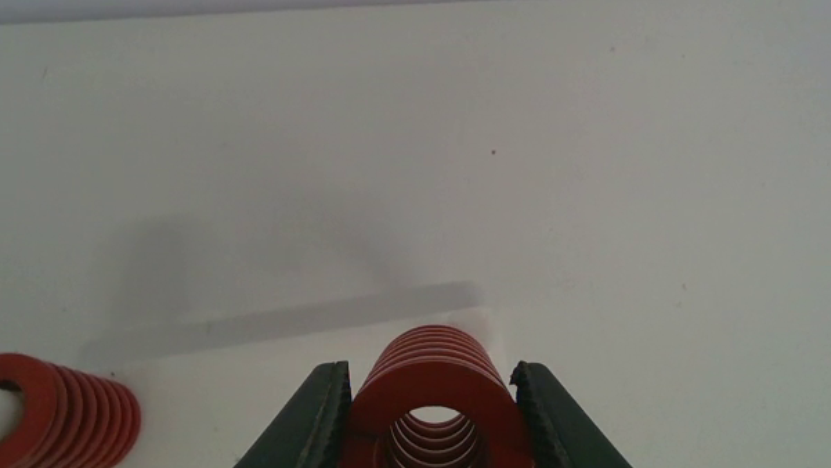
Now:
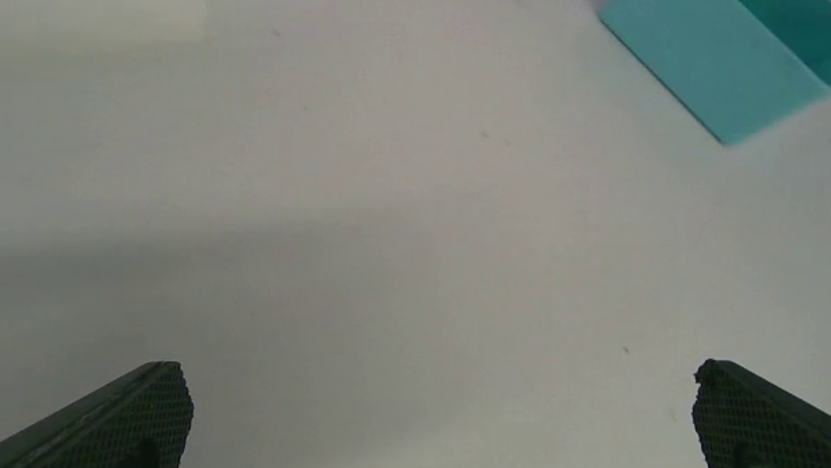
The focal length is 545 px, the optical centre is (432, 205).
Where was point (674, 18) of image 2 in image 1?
out of view
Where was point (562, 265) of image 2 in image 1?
out of view
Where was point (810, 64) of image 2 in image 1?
out of view
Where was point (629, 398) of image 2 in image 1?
out of view
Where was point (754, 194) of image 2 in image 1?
out of view
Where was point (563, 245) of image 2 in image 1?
out of view
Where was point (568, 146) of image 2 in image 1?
out of view
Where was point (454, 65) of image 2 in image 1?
out of view
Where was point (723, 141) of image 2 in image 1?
out of view
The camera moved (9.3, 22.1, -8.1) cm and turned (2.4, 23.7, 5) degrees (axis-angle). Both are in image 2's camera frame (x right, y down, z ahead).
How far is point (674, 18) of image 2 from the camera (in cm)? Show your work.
Match in image 1: out of view, so can't triangulate
Depth ~ 33.9 cm
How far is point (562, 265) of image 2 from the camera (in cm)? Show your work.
Match in image 1: out of view, so can't triangulate
Depth ~ 26.2 cm
